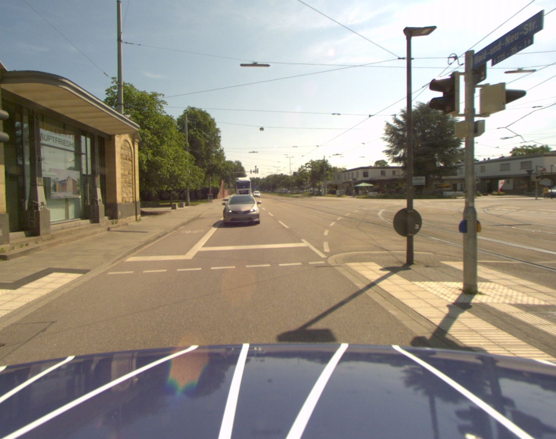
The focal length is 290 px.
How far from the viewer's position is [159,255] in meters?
7.91

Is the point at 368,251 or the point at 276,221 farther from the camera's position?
the point at 276,221

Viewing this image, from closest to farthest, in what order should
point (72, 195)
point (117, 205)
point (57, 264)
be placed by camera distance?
1. point (57, 264)
2. point (72, 195)
3. point (117, 205)

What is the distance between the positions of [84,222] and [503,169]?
237ft

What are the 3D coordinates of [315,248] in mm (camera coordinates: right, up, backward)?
(1010, -826, -8676)

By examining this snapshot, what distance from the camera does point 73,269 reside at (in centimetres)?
614

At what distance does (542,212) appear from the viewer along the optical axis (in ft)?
66.1

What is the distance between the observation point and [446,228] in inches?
515

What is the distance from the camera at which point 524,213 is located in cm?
1967

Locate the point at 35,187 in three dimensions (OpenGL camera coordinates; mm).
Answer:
(-7363, 964, -7981)

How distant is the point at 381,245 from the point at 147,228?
31.8 feet

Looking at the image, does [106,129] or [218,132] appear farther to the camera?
[218,132]

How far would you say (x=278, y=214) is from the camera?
2026cm

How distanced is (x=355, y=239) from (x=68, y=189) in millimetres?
10194

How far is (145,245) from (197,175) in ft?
79.9

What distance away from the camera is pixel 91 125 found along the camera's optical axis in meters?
9.92

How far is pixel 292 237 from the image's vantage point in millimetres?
10424

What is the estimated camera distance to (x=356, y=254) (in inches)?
314

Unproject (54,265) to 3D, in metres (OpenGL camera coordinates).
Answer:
(-5.20, -1.07, -6.29)

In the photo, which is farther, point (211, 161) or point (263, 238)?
point (211, 161)

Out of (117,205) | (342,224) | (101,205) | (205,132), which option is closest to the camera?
(101,205)

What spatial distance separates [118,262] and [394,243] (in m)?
7.79

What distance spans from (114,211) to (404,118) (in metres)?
65.9
